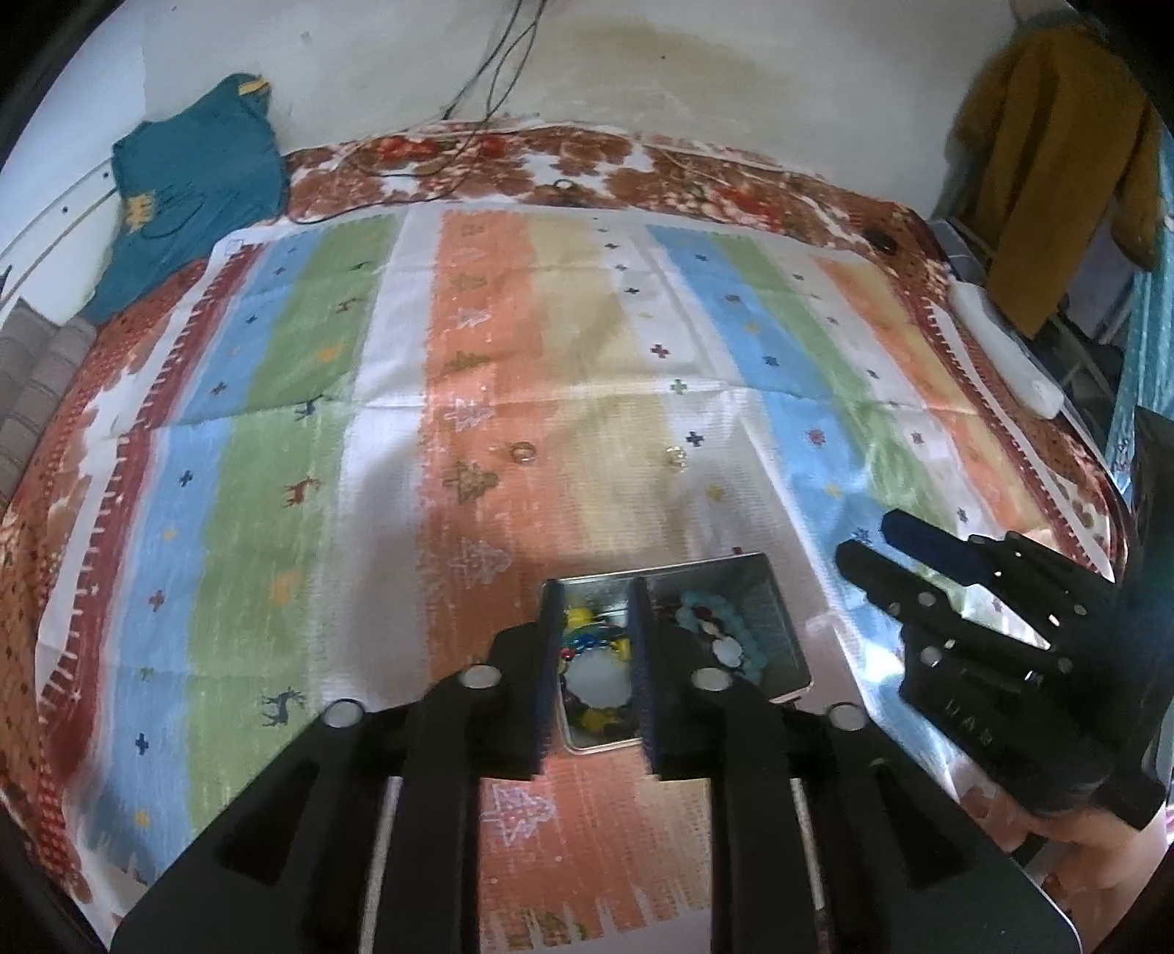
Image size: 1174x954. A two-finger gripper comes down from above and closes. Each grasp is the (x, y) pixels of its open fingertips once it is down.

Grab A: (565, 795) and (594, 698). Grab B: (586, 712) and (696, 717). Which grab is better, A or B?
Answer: A

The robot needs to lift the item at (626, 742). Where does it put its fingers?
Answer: [[576, 776], [595, 717]]

